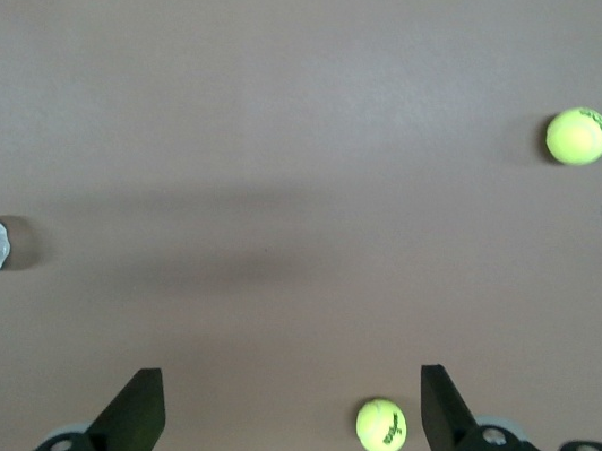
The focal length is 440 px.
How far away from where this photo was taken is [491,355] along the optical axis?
1.987ft

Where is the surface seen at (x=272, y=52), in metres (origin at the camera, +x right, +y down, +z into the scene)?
(-0.036, -0.216, 0.542)

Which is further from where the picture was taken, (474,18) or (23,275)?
(23,275)

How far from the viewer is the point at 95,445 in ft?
0.378

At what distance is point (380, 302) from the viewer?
599 mm

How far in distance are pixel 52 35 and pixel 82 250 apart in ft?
0.913

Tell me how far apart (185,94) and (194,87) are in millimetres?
15

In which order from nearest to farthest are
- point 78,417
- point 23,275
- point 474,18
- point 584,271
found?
point 474,18
point 584,271
point 23,275
point 78,417

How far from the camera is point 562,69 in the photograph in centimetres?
52.5

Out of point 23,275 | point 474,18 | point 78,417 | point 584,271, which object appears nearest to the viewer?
point 474,18

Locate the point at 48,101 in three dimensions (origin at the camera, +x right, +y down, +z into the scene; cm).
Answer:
(-32.5, -16.0, 57.0)

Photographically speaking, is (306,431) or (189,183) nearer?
(189,183)

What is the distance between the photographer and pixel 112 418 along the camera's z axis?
0.121 meters

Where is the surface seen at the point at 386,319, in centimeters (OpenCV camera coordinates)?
(11.8, 13.0, 60.4)

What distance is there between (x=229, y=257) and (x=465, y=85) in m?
0.380

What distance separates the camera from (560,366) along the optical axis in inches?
23.75

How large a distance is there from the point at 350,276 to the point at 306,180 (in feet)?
0.470

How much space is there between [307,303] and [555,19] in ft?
1.578

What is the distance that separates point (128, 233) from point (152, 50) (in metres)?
0.240

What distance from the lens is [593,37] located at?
515mm

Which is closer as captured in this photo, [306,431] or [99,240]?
[99,240]

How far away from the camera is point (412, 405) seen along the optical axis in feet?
2.060

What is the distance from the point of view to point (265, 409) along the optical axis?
2.105 feet
